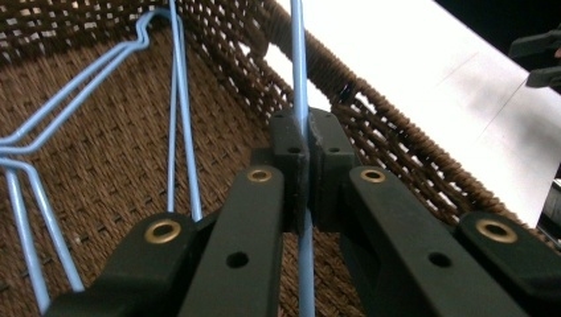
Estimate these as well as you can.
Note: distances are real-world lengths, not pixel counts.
distance from pixel (539,182) to pixel (13,56) is roughly 59.9 centimeters
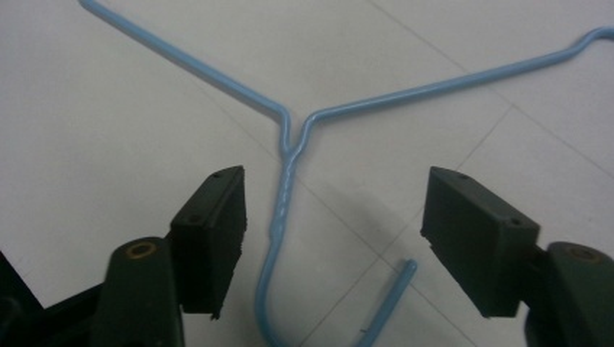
distance from pixel (523,127) to pixel (129,178) is roughly 17.7 centimeters
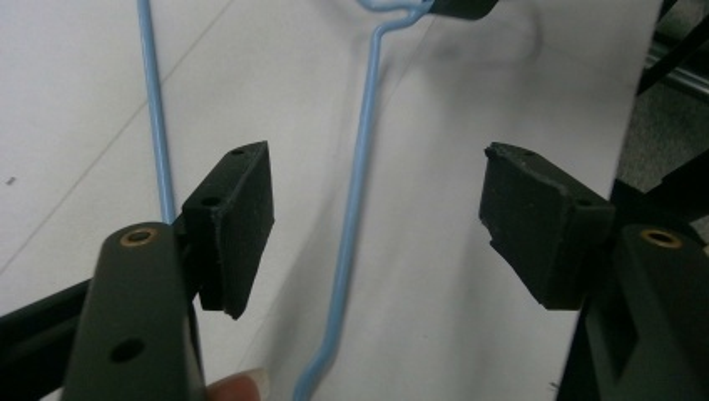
distance from pixel (341,365) to pixel (14,249) is roughly 12.7 centimeters
